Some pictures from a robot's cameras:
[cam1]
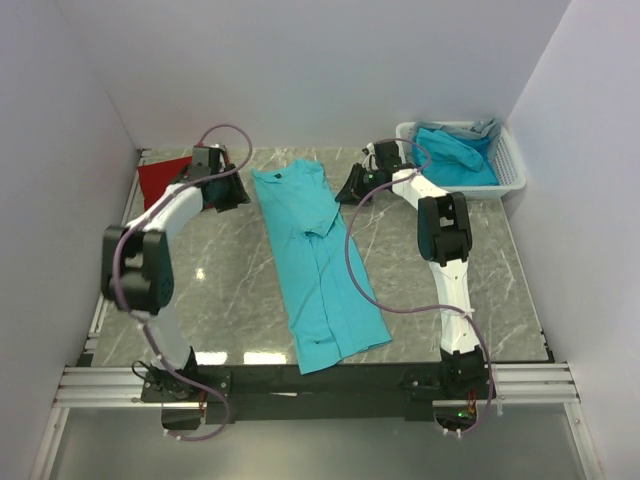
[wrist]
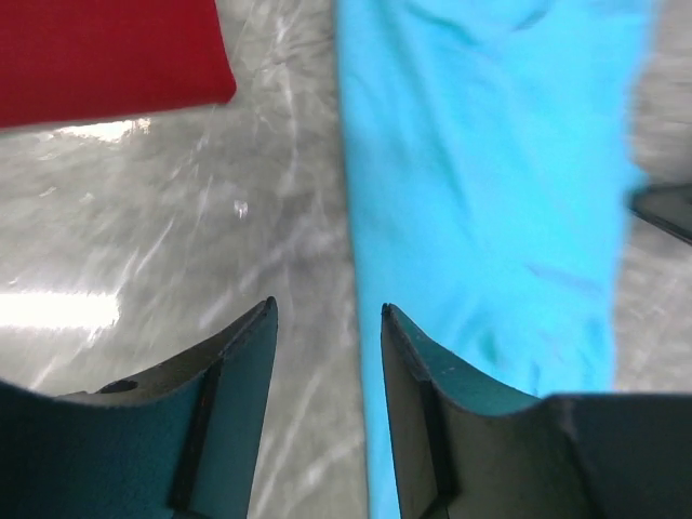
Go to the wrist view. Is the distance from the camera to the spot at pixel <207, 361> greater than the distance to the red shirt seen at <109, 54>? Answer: no
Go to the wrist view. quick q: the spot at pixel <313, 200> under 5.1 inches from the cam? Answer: no
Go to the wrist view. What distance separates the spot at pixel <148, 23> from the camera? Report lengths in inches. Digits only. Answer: 6.0
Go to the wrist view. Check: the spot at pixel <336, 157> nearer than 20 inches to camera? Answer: yes
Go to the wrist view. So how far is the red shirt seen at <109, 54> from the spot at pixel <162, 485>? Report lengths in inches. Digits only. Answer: 5.9
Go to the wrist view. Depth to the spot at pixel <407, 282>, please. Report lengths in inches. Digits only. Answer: 10.1
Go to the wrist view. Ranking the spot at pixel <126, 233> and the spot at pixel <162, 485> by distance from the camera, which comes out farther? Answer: spot at pixel <126, 233>
